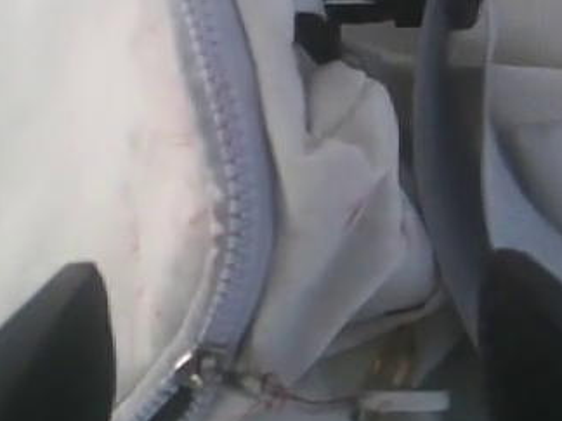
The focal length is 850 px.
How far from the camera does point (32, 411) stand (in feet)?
0.30

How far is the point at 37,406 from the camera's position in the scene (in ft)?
0.31

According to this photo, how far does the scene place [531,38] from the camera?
25.3cm

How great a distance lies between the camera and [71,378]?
104 mm

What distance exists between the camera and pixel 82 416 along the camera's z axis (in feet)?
0.36

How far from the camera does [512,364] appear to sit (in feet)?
0.35

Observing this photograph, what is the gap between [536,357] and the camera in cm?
9.9

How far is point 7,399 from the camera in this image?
0.283 feet

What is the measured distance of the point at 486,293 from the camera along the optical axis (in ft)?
0.38
